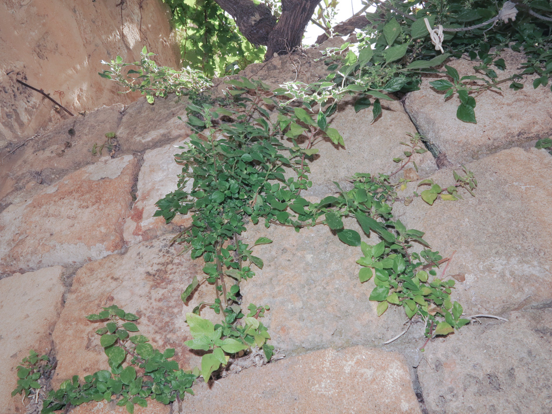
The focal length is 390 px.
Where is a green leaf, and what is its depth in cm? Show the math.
Location: (428, 62)
Opposite edges: (405, 68), (450, 55)
Size in the image = sqrt((450 - 405)^2 + (68 - 55)^2) = 47 px
Actual size: about 10.7 cm
Depth = focal length * actual size / size in the image = 390 * 10.7 / 47 = 88.8 cm
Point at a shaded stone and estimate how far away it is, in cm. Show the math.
Location: (135, 295)
Opposite edges: (55, 345), (201, 267)
Size in the image = sqrt((201 - 55)^2 + (345 - 267)^2) = 166 px
Actual size: about 37.3 cm
Depth = focal length * actual size / size in the image = 390 * 37.3 / 166 = 87.6 cm
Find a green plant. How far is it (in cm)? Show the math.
Location: (275, 191)
Opposite edges: (175, 155), (451, 281)
Size in the image = sqrt((451 - 175)^2 + (281 - 155)^2) = 303 px
Actual size: about 70.0 cm
Depth = focal length * actual size / size in the image = 390 * 70.0 / 303 = 90.1 cm
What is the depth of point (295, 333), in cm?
77.2
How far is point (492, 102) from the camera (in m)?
0.980
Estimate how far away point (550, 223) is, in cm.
78.5
